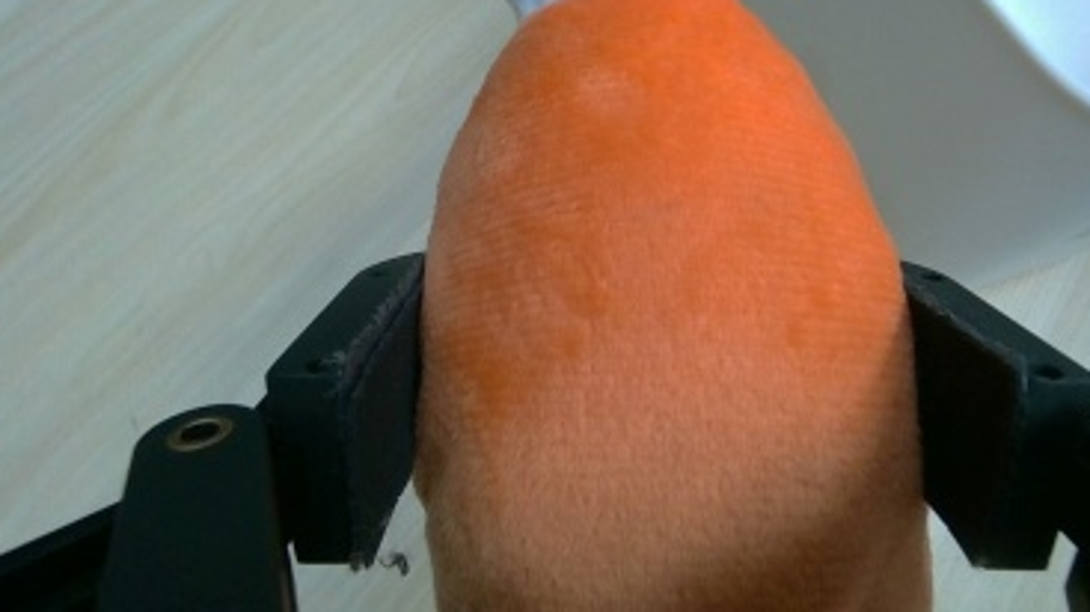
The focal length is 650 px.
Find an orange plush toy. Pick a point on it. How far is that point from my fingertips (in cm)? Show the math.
Where the fingertips would meet: pixel (643, 298), depth ≈ 11.4 cm
Orange plush toy: pixel (657, 286), depth ≈ 6.9 cm
Forward = object depth − fingertip depth = 6.9 − 11.4 = -4.5 cm
Right of the fingertips ≈ -0.2 cm
Down from the fingertips ≈ -0.4 cm
Total distance = √(forward² + right² + down²) = √((-4.5)² + (-0.2)² + (-0.4)²) = 4.5 cm
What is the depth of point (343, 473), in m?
0.067
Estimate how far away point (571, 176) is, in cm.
7.4
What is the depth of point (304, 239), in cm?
25.9
